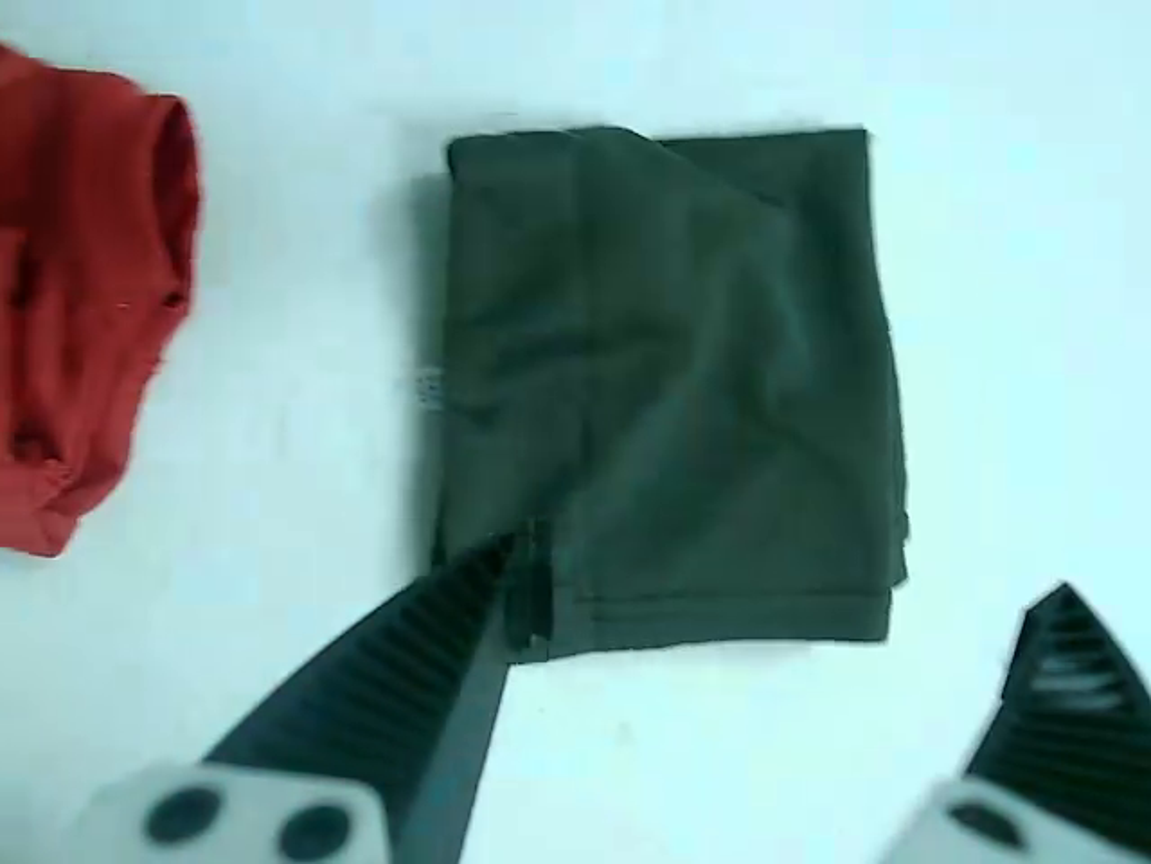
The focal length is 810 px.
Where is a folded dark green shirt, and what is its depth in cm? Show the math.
Pixel: (675, 378)
Edge pixels: (656, 141), (674, 643)
Size in the image = sqrt((674 - 656)^2 + (643 - 141)^2) = 502 px
Actual size: about 15.7 cm
Distance = focal length * actual size / size in the image = 810 * 15.7 / 502 = 25.3 cm
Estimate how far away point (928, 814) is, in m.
0.072
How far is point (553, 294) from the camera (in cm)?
24.3
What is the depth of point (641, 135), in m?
0.258
